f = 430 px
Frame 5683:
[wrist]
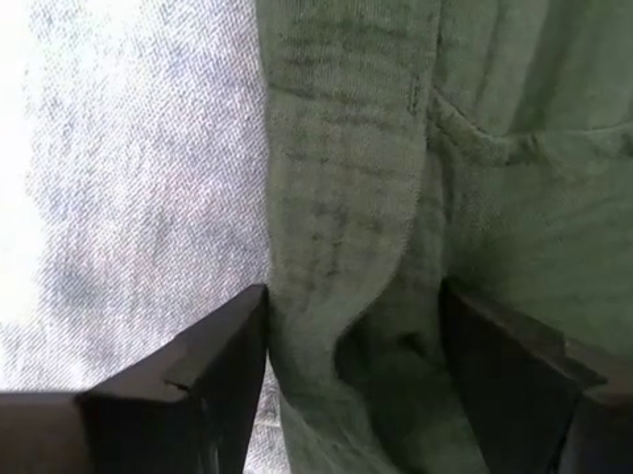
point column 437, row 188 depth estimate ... 0.099 meters
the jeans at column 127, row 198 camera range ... 0.101 meters
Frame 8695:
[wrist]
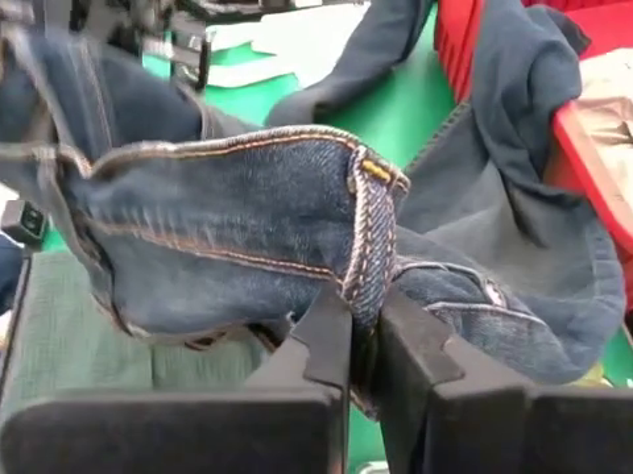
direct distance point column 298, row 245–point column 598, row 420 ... 0.094 meters
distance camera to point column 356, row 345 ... 0.090 meters
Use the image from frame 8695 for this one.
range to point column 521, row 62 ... 0.402 meters
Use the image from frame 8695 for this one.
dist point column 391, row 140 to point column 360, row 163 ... 0.569 meters
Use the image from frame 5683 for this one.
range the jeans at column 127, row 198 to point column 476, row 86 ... 0.084 meters
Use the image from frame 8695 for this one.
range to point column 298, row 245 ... 0.123 meters
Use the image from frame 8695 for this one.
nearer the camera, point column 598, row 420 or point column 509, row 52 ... Point column 598, row 420
